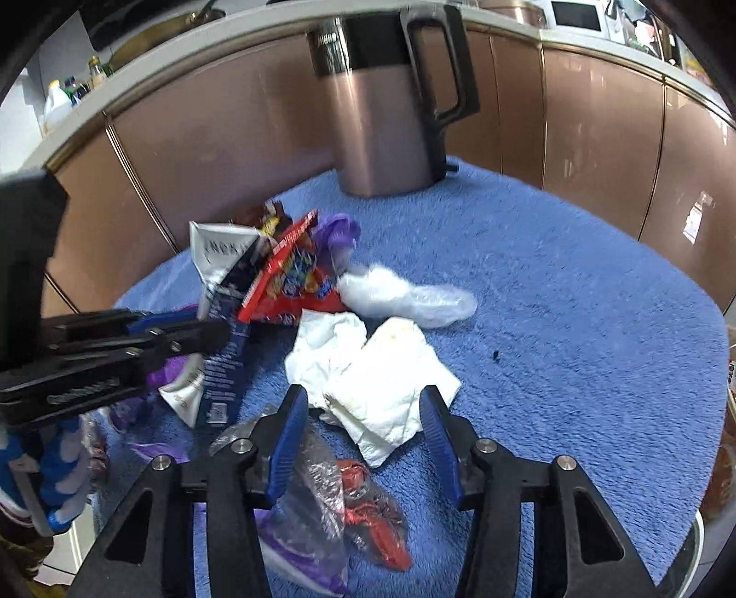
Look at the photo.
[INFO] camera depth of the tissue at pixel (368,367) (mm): 135
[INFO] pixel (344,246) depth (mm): 172
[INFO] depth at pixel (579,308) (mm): 161
